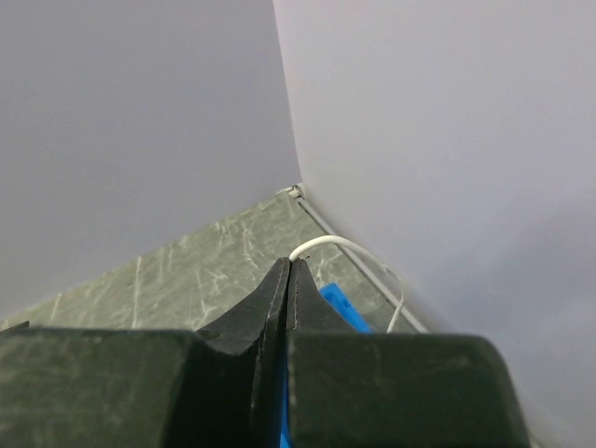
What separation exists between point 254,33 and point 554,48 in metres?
0.450

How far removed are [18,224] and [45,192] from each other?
0.069 m

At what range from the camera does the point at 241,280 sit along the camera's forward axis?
25.33 inches

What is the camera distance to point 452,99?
345mm

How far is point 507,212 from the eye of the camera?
1.133 feet

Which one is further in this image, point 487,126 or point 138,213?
point 138,213

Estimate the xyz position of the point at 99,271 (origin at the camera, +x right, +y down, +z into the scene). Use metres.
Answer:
(-0.374, 0.089, 0.698)

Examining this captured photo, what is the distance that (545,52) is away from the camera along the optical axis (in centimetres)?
25.3

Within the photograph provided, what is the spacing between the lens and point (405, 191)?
1.578 feet

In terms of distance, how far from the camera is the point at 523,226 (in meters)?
0.337

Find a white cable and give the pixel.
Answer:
[326,240]

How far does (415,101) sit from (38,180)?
0.548m

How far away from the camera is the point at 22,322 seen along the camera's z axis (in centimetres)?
64.0

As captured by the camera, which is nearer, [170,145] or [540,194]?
[540,194]

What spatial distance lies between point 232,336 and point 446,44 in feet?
1.119

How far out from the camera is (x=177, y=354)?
0.033 m

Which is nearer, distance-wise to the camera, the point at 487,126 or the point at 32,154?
the point at 487,126

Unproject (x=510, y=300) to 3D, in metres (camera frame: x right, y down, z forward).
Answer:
(0.232, 0.083, 0.396)
